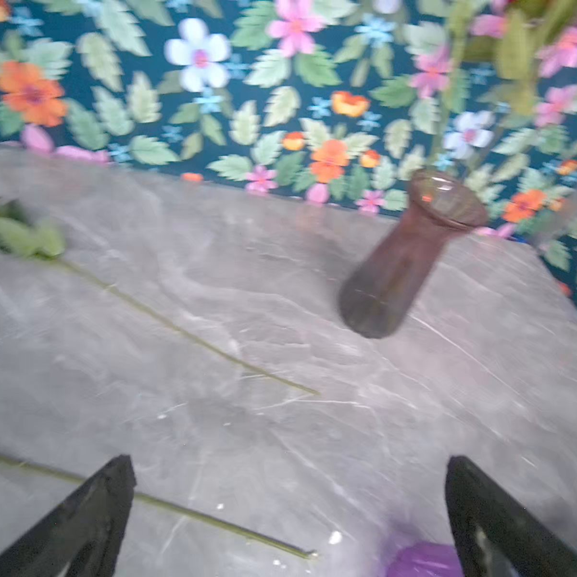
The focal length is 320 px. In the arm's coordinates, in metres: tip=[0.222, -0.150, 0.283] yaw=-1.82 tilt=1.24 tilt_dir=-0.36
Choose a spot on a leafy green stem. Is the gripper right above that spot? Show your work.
Leafy green stem: at (165, 506)
Going straight down, the gripper lands at: (207, 566)
Offset right in the image ~ -0.046 m
Offset up in the image ~ 0.041 m
Image right, in the arm's axes = (cos(yaw), sin(yaw)) = (cos(-1.82), sin(-1.82)) = (-0.247, -0.969)
Image up, in the arm's axes = (-sin(yaw), cos(yaw)) = (0.969, -0.247)
Move = offset right * image right + offset up * image up = -0.046 * (-0.247, -0.969) + 0.041 * (0.969, -0.247) = (0.051, 0.034) m
New position = tip + move = (0.222, -0.150) + (0.051, 0.034) = (0.273, -0.116) m
Length of the move = sqrt(0.051**2 + 0.034**2) = 0.061 m
Lined up (within 0.02 m)? 0.061 >= 0.02, so no
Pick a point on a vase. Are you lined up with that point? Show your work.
Vase: at (444, 213)
Going straight down, the gripper lands at: (207, 566)
Offset right in the image ~ 0.193 m
Offset up in the image ~ 0.280 m
Image right, in the arm's axes = (cos(yaw), sin(yaw)) = (cos(-1.82), sin(-1.82)) = (-0.247, -0.969)
Image up, in the arm's axes = (-sin(yaw), cos(yaw)) = (0.969, -0.247)
Move = offset right * image right + offset up * image up = 0.193 * (-0.247, -0.969) + 0.280 * (0.969, -0.247) = (0.224, -0.256) m
New position = tip + move = (0.222, -0.150) + (0.224, -0.256) = (0.446, -0.406) m
Length of the move = sqrt(0.224**2 + (-0.256)**2) = 0.340 m
Lined up (within 0.02 m)? 0.340 >= 0.02, so no
